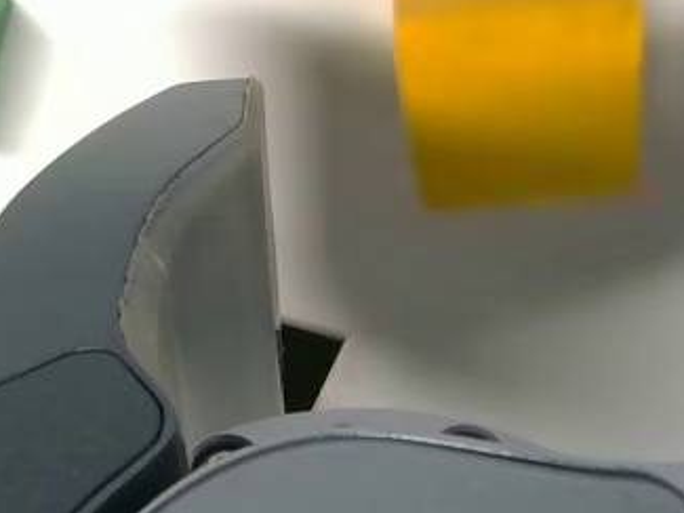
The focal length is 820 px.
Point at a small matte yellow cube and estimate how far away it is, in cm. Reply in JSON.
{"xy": [518, 26], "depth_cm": 13.8}
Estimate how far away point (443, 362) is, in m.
0.235
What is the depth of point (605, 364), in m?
0.226
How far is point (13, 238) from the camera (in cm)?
8.9
